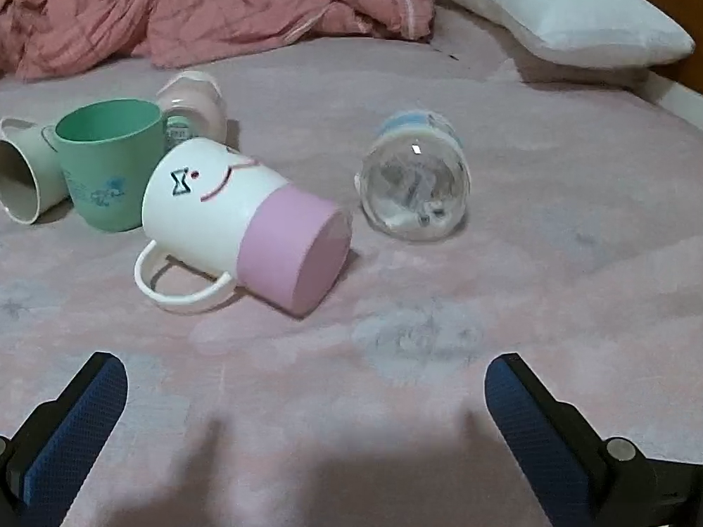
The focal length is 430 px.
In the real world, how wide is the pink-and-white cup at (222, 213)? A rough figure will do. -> Maybe 11 cm.
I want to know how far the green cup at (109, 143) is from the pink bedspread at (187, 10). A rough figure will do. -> Around 77 cm, point to point.
